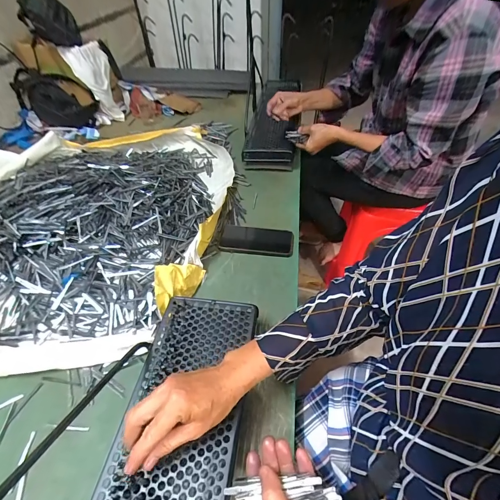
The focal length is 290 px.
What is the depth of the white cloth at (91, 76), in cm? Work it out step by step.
Edges: (78, 46), (122, 121)
True span ≈ 32.2 cm
Apparent span = √((122 - 78)² + (121 - 46)²) = 87 px
Depth = focal length · true span / apparent span = 290 · 32.2 / 87 = 107.3 cm
